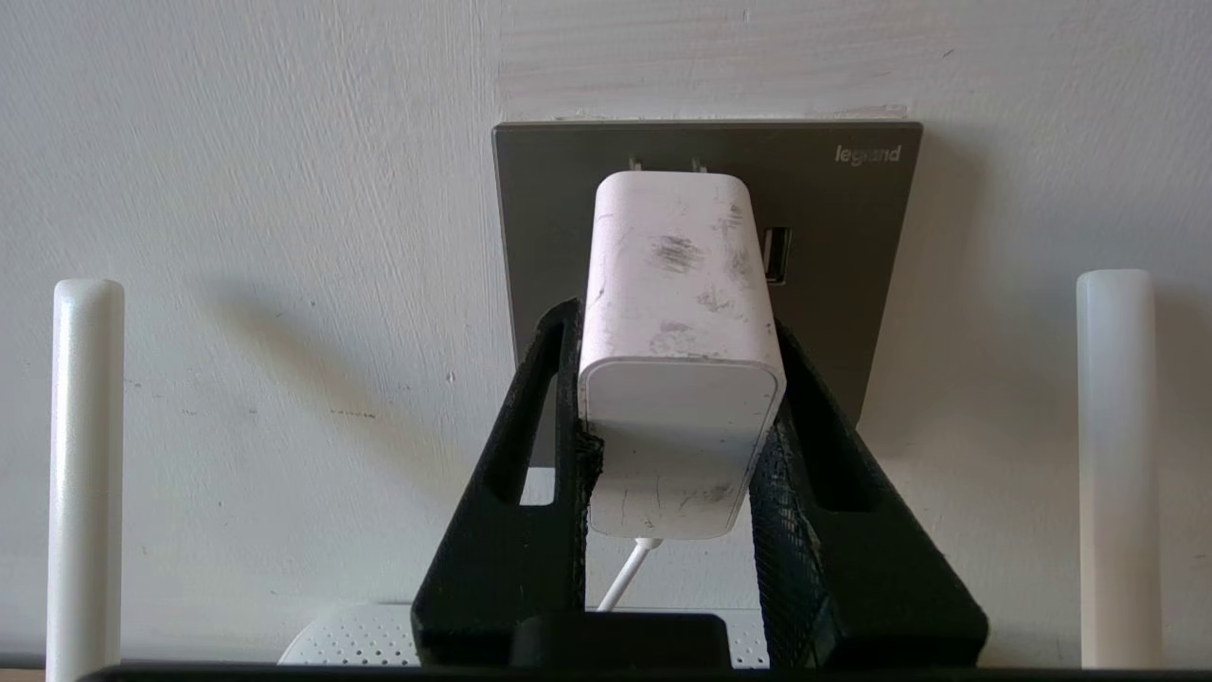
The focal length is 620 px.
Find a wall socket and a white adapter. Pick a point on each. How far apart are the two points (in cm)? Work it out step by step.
Wall socket: pixel (822, 171), depth: about 12.2 cm
White adapter: pixel (679, 386), depth: about 9.0 cm
Difference across the image: about 5.2 cm
Depth difference = 12.2 - 9.0 = 3.2 cm
Distance = sqrt(difference across the image^2 + depth difference^2) = sqrt(5.2^2 + 3.2^2) = 6.1 cm
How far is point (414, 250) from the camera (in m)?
0.144
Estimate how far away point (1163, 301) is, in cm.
13.8
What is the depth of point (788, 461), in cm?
8.6
